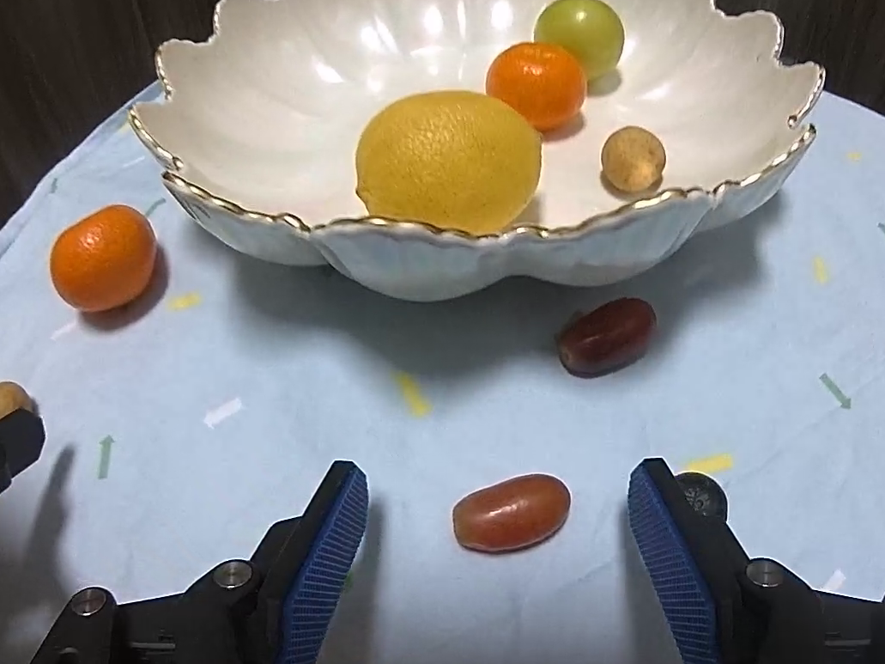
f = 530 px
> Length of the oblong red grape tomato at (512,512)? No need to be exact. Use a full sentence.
From one end to the other, the oblong red grape tomato at (512,512) is roughly 0.03 m.
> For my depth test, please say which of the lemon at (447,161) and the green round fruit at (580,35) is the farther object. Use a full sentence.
For the lemon at (447,161) versus the green round fruit at (580,35), the deeper object is the green round fruit.
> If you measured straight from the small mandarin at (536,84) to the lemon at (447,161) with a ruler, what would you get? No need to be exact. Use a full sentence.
The 3D distance between the small mandarin at (536,84) and the lemon at (447,161) comes to 0.09 m.
